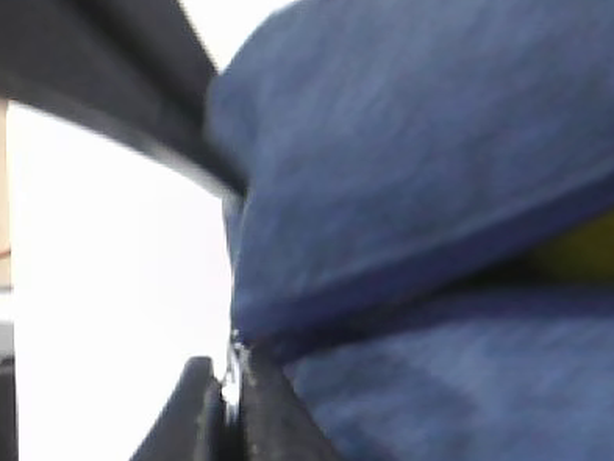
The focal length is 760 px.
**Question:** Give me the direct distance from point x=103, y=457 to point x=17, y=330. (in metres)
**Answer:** 0.071 m

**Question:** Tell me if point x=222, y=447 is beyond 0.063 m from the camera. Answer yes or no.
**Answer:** yes

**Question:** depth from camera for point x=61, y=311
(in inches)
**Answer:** 13.1 in

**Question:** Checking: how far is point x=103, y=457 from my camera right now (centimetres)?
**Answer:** 31.0 cm

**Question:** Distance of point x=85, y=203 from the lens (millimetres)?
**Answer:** 348 mm

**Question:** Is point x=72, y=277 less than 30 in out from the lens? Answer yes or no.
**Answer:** yes

